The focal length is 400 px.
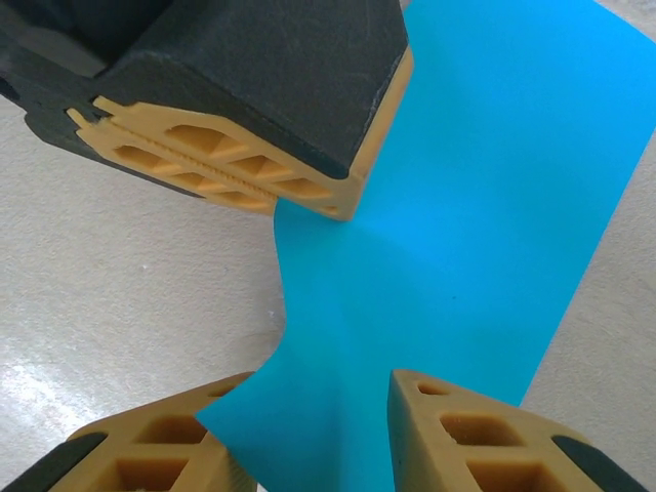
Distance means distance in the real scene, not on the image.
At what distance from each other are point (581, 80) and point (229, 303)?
0.494 ft

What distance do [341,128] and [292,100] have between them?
1.1cm

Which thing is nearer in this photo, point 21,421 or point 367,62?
point 367,62

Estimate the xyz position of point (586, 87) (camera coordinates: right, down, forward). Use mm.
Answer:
(97, -58, 148)

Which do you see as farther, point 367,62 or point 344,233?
point 344,233

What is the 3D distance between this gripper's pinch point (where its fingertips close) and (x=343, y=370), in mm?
29

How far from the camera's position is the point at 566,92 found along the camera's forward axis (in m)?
0.147

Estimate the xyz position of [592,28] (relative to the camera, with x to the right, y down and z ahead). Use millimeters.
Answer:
(100, -81, 150)

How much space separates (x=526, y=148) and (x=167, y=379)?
14.4cm

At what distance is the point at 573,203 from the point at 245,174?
0.125 meters

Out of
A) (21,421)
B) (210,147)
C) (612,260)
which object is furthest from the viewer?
(612,260)

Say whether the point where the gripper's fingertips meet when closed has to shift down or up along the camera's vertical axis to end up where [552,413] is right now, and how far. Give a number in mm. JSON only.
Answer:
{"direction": "down", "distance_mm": 23}

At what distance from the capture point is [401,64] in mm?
79

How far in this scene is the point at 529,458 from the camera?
58 mm

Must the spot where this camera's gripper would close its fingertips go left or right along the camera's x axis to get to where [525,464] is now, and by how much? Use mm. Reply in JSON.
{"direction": "right", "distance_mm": 29}

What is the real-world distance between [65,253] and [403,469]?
119mm

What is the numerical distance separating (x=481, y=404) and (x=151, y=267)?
0.105 meters

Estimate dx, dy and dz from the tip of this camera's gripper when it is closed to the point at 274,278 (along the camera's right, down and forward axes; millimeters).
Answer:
(-18, -22, 39)

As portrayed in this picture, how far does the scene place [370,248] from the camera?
0.131 m

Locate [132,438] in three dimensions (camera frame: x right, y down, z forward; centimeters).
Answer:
(-3.0, 3.1, 6.3)

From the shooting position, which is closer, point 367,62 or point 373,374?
point 367,62

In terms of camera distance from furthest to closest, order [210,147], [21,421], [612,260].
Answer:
1. [612,260]
2. [21,421]
3. [210,147]

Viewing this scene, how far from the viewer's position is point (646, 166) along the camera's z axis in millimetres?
149

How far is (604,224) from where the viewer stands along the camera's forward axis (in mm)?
143

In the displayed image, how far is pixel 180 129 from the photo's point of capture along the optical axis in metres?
0.061

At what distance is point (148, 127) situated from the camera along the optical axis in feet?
0.191

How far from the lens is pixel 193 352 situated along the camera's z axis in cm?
12.8
